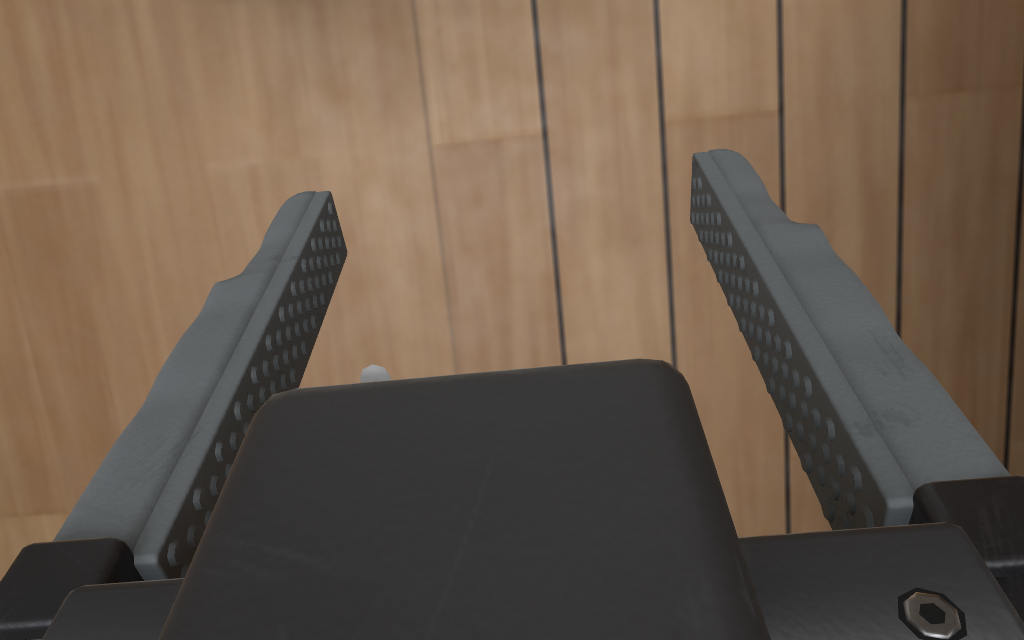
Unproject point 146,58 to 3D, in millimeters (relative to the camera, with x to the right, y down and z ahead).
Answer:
(-439, -314, 866)

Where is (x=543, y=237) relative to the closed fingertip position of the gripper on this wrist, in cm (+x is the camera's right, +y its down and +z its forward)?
(3.9, -7.6, 73.0)

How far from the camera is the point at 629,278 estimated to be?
90.4 cm

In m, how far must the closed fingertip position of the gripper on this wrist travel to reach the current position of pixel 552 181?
0.730

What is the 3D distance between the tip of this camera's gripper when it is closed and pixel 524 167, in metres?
0.730

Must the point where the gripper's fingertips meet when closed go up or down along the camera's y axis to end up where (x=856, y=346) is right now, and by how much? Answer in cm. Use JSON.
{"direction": "down", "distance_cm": 3.0}

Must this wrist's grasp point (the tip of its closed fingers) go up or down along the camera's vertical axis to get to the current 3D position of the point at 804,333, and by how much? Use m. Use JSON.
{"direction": "down", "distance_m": 0.029}

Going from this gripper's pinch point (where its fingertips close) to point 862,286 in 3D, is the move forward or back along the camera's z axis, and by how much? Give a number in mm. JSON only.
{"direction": "back", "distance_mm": 57}

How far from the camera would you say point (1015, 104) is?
844mm

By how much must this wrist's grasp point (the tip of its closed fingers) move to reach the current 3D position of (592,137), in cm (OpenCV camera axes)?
(9.7, -19.3, 70.2)

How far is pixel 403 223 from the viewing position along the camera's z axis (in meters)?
0.898

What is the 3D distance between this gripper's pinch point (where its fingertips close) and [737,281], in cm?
5.9

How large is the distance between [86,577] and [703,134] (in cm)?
86.9

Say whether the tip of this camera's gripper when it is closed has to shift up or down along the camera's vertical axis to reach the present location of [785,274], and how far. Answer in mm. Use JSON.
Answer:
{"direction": "down", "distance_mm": 19}

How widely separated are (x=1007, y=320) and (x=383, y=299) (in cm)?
78.3

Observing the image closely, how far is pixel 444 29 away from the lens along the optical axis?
0.847 metres

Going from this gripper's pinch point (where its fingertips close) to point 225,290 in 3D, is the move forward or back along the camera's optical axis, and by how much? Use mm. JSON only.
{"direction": "back", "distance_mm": 37}

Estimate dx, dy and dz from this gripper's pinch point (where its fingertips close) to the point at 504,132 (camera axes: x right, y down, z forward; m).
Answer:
(-0.009, -0.200, 0.704)

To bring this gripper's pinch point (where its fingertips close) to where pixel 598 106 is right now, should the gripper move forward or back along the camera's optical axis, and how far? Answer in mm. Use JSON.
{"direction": "forward", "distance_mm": 694}

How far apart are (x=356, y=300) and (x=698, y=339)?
1.440 ft
